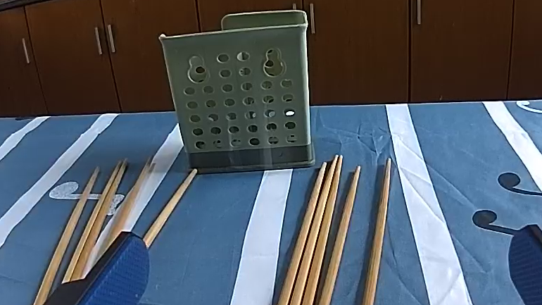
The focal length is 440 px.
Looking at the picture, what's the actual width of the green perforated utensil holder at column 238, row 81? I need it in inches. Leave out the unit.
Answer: 5.0
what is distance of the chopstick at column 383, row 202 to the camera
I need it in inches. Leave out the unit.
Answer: 14.4
